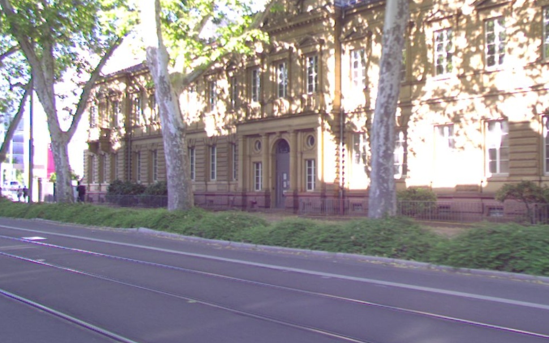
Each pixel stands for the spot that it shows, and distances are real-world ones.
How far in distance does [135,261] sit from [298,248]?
394 cm

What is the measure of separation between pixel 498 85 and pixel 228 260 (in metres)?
15.1

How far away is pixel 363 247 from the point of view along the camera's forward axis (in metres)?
12.5

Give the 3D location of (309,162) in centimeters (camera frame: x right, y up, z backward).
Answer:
(193, 47, -3056)

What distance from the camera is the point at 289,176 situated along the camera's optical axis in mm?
30998

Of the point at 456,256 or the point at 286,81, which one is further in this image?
the point at 286,81

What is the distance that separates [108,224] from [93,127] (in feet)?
98.3

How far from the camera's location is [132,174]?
150 feet

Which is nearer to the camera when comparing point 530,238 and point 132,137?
point 530,238

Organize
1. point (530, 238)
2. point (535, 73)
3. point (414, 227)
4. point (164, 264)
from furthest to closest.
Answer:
point (535, 73) → point (414, 227) → point (164, 264) → point (530, 238)

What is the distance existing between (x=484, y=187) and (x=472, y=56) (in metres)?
5.38

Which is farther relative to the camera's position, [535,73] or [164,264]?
[535,73]

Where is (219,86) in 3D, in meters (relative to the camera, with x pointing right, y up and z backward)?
(-3.45, 5.32, -36.90)

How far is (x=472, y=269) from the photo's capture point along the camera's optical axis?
9.99m

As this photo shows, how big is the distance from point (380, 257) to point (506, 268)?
9.18ft

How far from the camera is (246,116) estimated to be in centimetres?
3360

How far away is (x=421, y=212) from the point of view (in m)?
21.9

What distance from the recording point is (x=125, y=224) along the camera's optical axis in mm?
20809

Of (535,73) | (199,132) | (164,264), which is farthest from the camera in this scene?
(199,132)

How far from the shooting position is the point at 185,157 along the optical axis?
65.8 feet

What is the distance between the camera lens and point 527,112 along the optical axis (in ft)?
69.1

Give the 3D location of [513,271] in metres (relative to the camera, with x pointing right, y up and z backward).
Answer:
(4.26, -1.75, -9.70)

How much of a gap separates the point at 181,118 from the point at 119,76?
27.2 m
